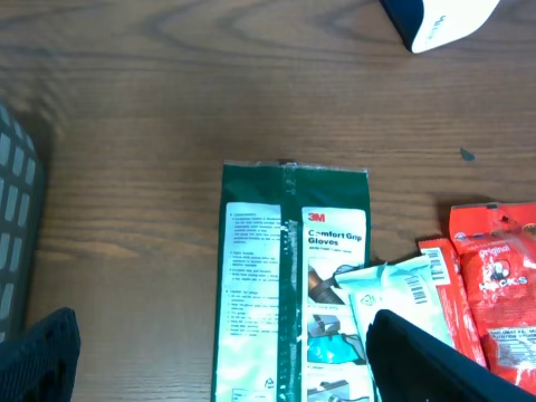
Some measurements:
Q1. If the orange pack near (514, 240) must leave the photo by the nearest side, which way does it travel, left or right?
A1. right

Q2. In a pixel editor, which arrow, left or right, would you hold to drag a marker placed on the orange pack near (514, 240) over to the green packet near (296, 222)?
A2. left

Q3. From the camera's perspective, should a hand pushing the green packet near (296, 222) sideways toward the gripper start on its left or right side?
A3. right

